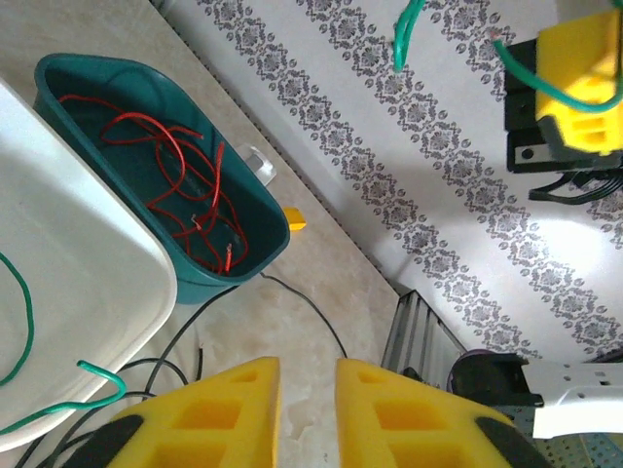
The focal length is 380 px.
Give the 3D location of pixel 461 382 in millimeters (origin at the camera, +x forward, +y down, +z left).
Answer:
(402, 153, -166)

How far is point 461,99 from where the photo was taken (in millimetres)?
596

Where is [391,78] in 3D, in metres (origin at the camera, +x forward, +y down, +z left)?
(0.623, -0.259, -0.142)

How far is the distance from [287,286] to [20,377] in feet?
0.900

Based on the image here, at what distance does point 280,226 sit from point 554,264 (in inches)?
19.42

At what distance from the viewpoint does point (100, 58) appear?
13.53 inches

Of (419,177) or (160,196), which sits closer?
(160,196)

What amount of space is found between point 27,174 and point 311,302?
1.039 ft

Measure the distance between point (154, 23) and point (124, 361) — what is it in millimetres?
590

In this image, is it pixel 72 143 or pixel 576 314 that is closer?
pixel 72 143

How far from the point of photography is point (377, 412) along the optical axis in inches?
2.62

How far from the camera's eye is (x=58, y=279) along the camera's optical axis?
269mm

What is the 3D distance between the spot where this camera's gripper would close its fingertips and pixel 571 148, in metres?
0.152

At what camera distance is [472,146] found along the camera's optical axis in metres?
0.613

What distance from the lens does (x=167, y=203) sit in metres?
0.391

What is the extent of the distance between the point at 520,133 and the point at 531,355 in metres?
0.627

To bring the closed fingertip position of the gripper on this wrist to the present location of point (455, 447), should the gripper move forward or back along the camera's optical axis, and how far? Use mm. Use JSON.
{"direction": "back", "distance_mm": 35}

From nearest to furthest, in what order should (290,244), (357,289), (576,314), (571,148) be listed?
(571,148), (290,244), (357,289), (576,314)

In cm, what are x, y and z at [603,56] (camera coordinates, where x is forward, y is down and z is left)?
(12.1, -5.8, -9.5)

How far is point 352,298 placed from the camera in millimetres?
549

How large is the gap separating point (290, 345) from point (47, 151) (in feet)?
0.907

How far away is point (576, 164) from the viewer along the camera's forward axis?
6.87 inches

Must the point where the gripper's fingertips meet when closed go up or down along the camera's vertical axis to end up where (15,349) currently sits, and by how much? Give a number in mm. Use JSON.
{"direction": "down", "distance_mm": 33}

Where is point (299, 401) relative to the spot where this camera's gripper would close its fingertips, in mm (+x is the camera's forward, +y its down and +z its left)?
(274, 123, 6)

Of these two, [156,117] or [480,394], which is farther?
[156,117]

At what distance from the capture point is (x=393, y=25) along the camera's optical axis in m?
0.596

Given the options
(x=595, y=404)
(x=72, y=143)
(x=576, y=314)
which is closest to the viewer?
(x=72, y=143)
